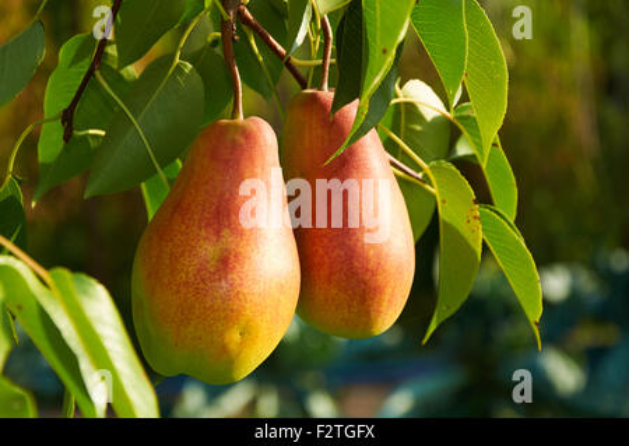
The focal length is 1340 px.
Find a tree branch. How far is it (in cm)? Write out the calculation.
Location: (271, 44)
Edges: (239, 7), (306, 87)
Size in pixels = √((306 − 239)² + (87 − 7)²) = 104 px
Actual size ≈ 4.6 cm
Depth = focal length × actual size ÷ size in pixels = 1340 × 4.6 ÷ 104 = 59.3 cm
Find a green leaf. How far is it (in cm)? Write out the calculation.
Location: (454, 241)
Edges: (424, 343), (456, 169)
Size in pixels = √((456 − 424)² + (343 − 169)²) = 177 px
Actual size ≈ 8.3 cm
Depth = focal length × actual size ÷ size in pixels = 1340 × 8.3 ÷ 177 = 62.8 cm
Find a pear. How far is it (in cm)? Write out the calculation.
Location: (215, 263)
Edges: (199, 378), (238, 120)
Size in pixels = √((238 − 199)² + (378 − 120)²) = 261 px
Actual size ≈ 10.5 cm
Depth = focal length × actual size ÷ size in pixels = 1340 × 10.5 ÷ 261 = 53.9 cm
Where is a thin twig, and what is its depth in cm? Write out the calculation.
Location: (136, 126)
Edges: (98, 72), (169, 189)
Size in pixels = √((169 − 98)² + (189 − 72)²) = 137 px
Actual size ≈ 6.1 cm
Depth = focal length × actual size ÷ size in pixels = 1340 × 6.1 ÷ 137 = 59.7 cm
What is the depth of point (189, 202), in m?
0.551
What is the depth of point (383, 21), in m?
0.495
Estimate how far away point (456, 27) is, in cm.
55.9
